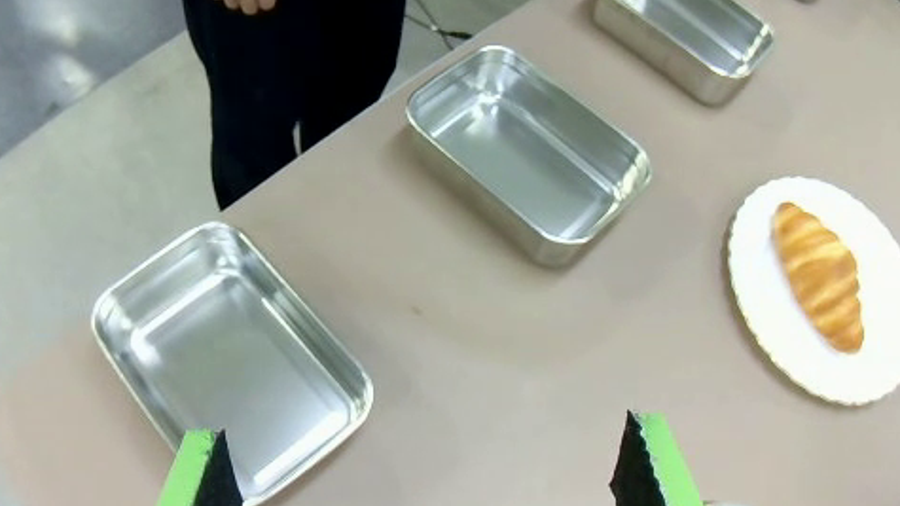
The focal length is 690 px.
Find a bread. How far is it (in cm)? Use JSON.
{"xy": [817, 262], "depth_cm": 49.7}
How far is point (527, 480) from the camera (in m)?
0.456
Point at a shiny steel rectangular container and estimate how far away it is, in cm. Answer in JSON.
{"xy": [216, 347], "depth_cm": 49.6}
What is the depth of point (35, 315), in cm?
149.8
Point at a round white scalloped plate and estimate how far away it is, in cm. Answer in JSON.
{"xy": [851, 379], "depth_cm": 47.4}
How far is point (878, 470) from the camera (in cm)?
44.8
